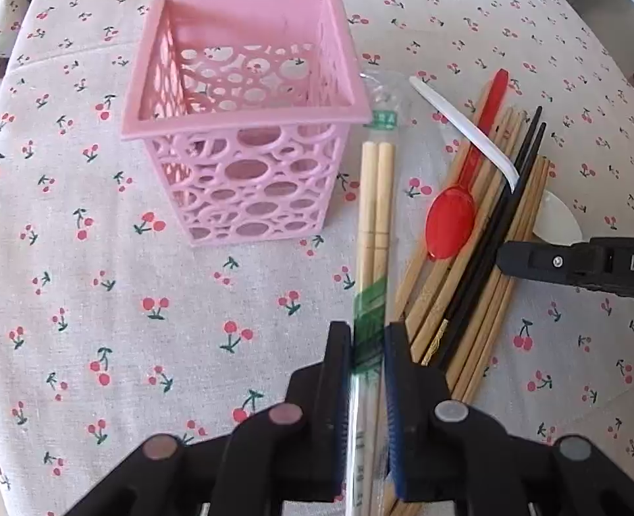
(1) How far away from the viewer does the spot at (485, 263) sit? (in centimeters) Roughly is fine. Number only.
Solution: 21
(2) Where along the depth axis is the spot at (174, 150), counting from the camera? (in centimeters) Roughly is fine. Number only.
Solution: 12
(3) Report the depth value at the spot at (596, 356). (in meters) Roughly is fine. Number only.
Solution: 0.20
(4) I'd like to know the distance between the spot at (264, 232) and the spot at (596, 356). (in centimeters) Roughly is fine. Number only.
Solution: 21
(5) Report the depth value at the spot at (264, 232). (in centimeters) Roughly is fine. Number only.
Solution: 19
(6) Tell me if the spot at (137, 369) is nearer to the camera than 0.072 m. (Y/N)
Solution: N.
